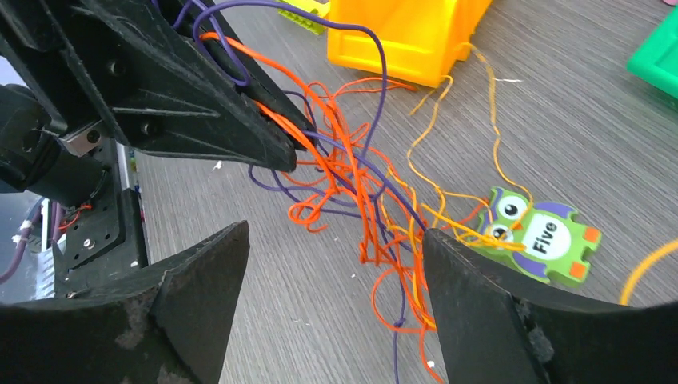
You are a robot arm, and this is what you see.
Input: Counting everything to the gripper's left as seen by the camera, is the owl block at (559, 240) one of the things counted?
Output: no
Input: If arms enter from the left and right edges of the photo and the nearer arm always does the grasp, should the right arm take the owl block at (559, 240)?
Output: yes
